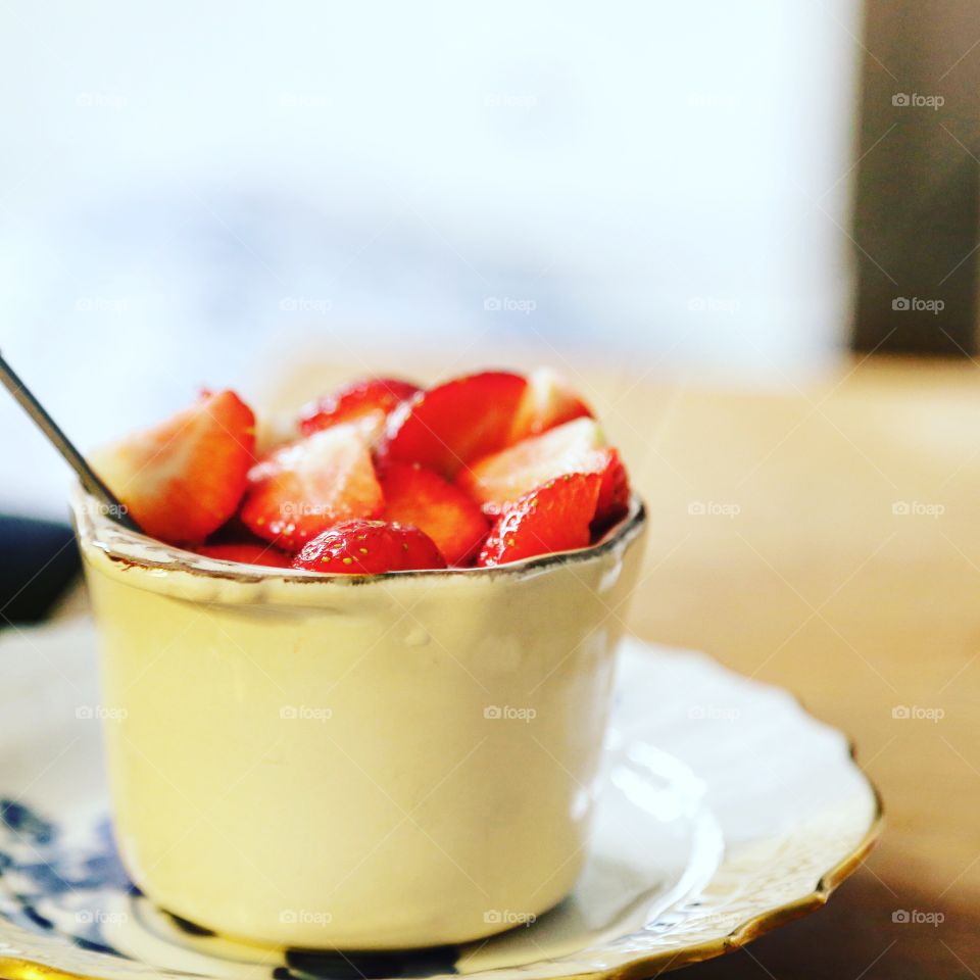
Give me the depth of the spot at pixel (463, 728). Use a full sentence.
The spot at pixel (463, 728) appears at a camera distance of 27.2 cm.

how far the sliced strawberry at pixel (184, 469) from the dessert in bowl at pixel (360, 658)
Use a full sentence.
The Euclidean distance from the sliced strawberry at pixel (184, 469) to the dessert in bowl at pixel (360, 658) measures 4.5 cm.

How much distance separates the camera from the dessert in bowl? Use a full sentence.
The distance from the camera to the dessert in bowl comes out to 26.4 cm.

